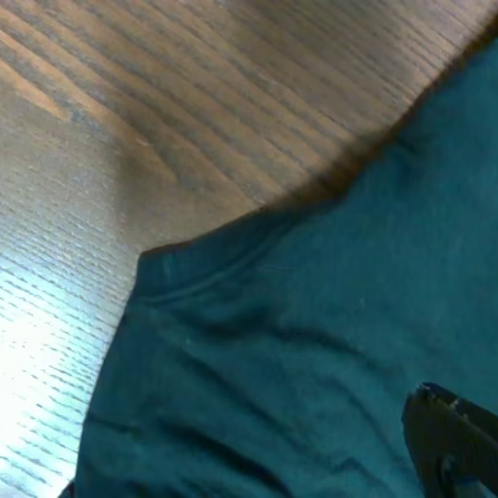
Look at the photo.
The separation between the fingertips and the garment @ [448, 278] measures 217 mm.
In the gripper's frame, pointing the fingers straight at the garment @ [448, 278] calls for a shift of 145 mm to the right and 55 mm down.
